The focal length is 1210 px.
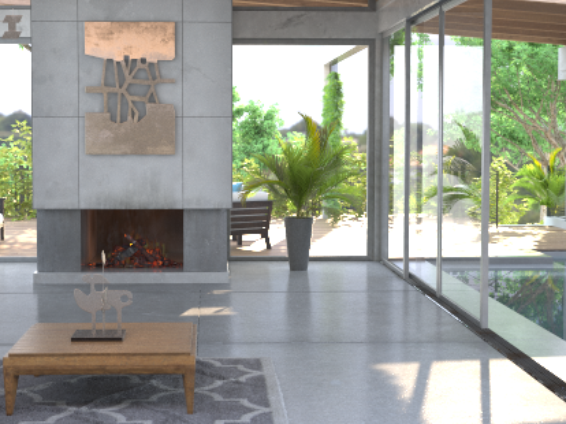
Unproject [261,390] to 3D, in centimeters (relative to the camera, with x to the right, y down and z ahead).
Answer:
(-13, 107, 730)

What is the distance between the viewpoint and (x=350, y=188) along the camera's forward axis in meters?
14.2

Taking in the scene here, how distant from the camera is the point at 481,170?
31.6 feet

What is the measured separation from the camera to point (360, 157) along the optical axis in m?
14.7

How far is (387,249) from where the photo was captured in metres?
14.2

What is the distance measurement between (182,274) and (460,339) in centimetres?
411

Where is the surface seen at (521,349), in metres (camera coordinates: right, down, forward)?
(1.72, 0.99, 8.79)

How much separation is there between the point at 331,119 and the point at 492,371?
23.2ft

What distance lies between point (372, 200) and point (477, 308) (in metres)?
4.99

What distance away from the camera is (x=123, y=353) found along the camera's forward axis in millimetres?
6652

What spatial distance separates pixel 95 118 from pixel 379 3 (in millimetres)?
3898

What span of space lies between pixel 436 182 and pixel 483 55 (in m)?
2.21

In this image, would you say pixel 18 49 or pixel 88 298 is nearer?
pixel 88 298

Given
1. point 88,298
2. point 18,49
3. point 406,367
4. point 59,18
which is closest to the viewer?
point 88,298

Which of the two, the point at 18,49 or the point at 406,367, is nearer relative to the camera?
the point at 406,367

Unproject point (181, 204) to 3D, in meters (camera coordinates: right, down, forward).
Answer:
(-1.05, -0.08, 12.46)

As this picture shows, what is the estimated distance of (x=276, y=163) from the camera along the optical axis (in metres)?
14.1

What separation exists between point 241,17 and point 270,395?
806 centimetres

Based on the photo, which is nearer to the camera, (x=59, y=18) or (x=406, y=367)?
(x=406, y=367)

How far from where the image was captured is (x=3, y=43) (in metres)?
14.3

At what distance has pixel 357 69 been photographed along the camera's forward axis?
14.6 meters

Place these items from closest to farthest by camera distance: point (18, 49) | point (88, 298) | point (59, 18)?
point (88, 298) → point (59, 18) → point (18, 49)

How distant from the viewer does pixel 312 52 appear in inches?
574
